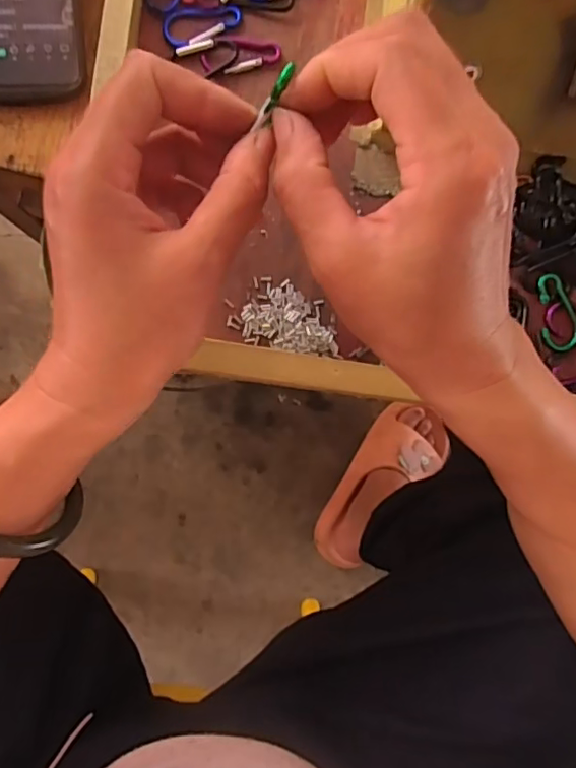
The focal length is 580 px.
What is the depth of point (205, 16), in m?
0.324
